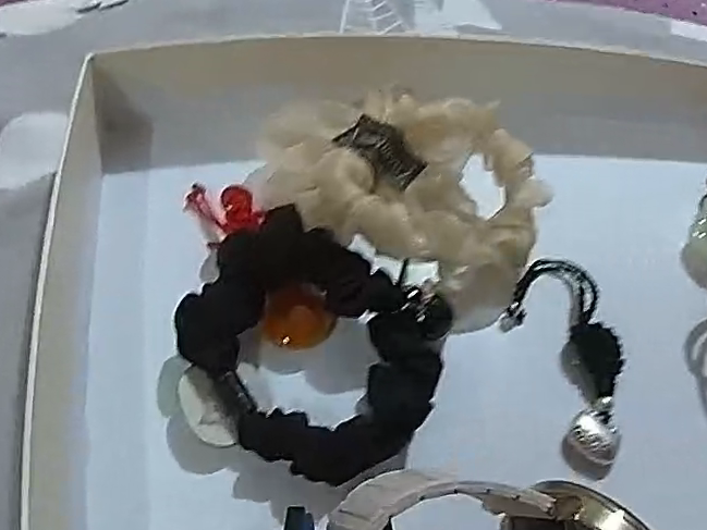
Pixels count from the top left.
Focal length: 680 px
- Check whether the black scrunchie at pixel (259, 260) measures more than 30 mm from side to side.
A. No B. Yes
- B
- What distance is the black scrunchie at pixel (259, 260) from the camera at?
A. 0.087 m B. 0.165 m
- B
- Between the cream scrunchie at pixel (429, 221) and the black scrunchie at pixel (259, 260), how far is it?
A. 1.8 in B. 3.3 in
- A
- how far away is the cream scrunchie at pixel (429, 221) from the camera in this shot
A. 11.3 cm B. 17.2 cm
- B
